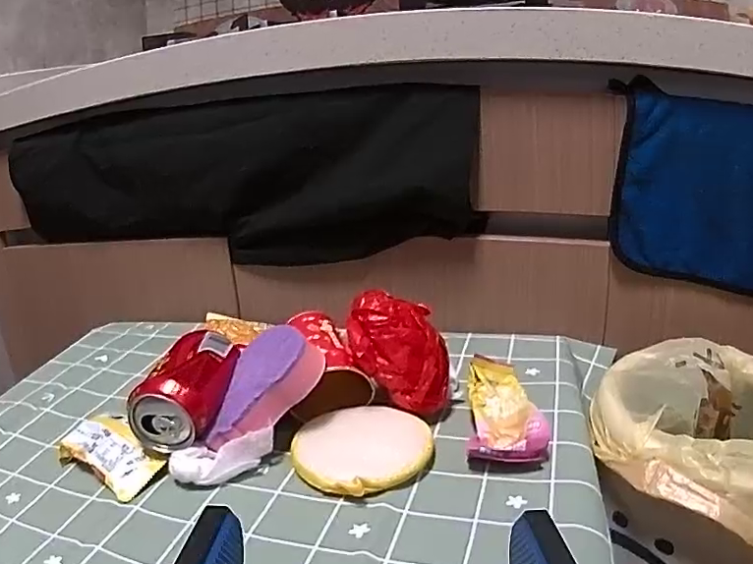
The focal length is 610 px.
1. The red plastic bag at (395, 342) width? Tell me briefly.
Approximately 2.7 inches.
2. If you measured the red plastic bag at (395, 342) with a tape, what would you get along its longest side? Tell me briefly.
4.4 inches, roughly.
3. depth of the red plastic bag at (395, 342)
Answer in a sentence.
The red plastic bag at (395, 342) sits about 18.6 inches away.
